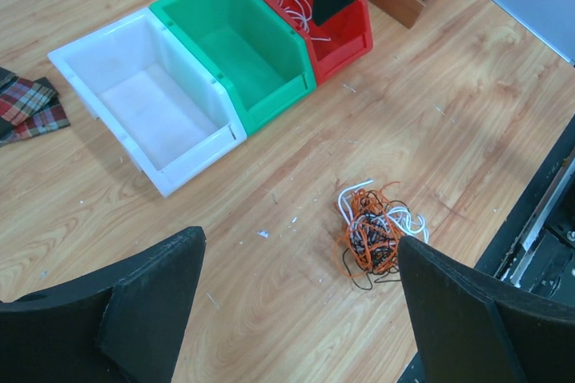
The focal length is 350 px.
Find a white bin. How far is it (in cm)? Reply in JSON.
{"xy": [146, 87], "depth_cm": 44.4}
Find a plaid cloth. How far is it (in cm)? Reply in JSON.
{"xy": [9, 108], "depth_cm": 38.8}
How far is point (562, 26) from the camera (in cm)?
66.6
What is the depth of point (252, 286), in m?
0.391
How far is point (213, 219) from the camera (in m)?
0.407
